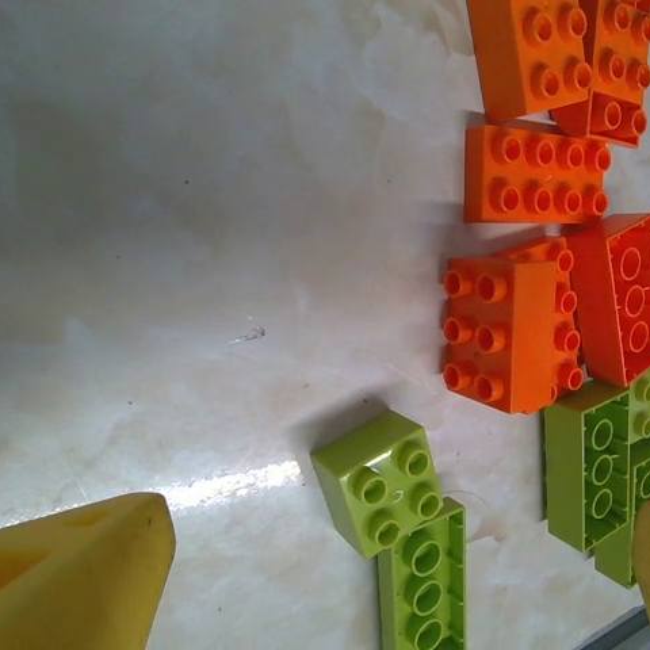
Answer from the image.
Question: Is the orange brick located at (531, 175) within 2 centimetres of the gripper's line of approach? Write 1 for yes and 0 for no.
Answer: 0

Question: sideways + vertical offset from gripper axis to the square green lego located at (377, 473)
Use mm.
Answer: left: 8 / down: 35

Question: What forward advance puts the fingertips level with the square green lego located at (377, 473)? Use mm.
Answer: 53

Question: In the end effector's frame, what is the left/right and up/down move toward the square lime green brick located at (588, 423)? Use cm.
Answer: right: 7 / down: 6

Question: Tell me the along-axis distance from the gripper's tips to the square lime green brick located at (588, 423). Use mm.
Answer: 108

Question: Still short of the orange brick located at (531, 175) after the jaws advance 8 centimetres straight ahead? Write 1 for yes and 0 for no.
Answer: 1

